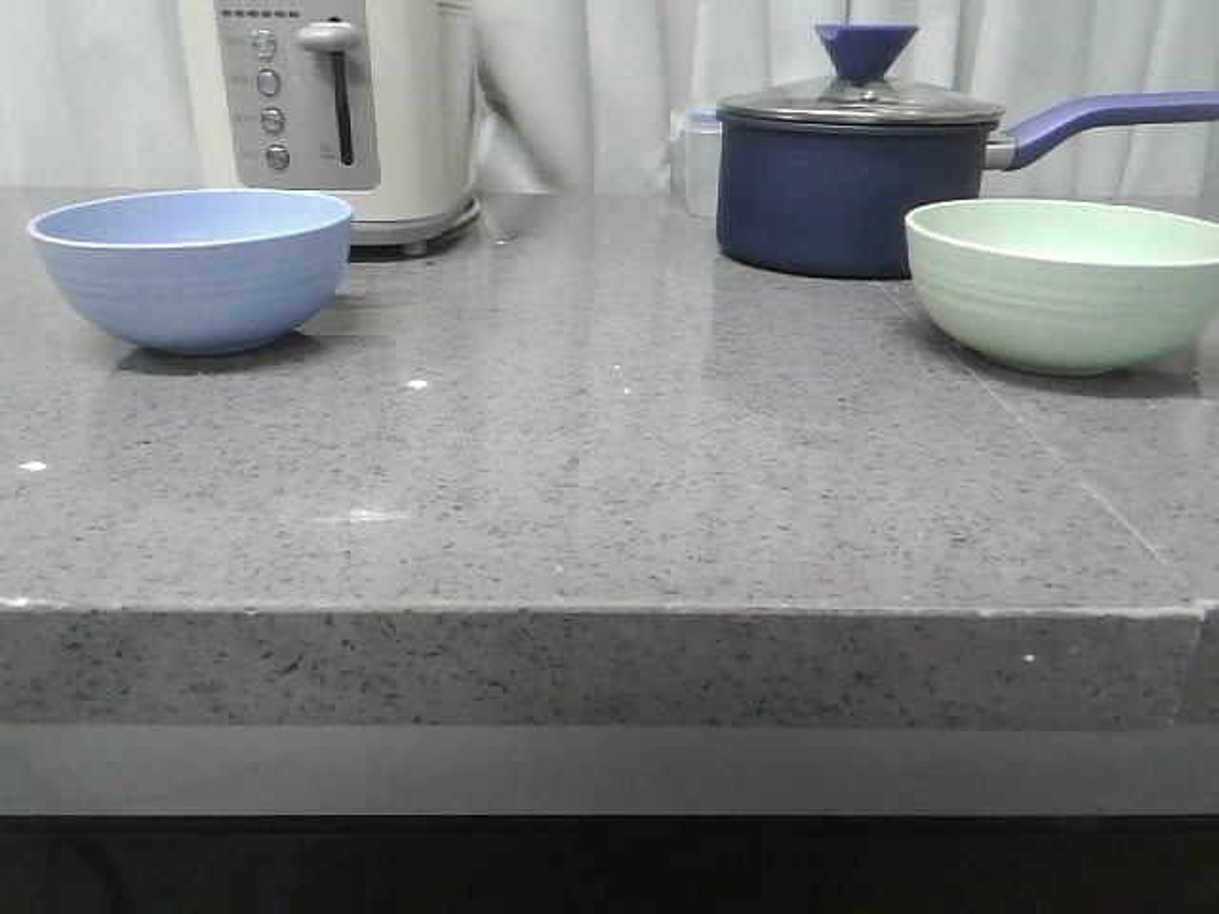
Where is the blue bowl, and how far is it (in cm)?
(187, 273), 37.1 cm
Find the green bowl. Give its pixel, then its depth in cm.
(1042, 286), 35.5 cm
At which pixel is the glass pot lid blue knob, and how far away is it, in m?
(865, 52), 0.551 m
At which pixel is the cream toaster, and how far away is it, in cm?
(364, 107), 54.3 cm
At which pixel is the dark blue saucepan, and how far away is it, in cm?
(802, 200), 53.3 cm
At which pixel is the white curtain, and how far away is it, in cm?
(572, 96), 83.7 cm
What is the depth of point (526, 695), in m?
0.254
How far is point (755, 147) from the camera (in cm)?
54.5
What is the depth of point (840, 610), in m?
0.244
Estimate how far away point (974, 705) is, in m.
0.255
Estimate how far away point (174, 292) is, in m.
0.374
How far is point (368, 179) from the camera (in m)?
0.558
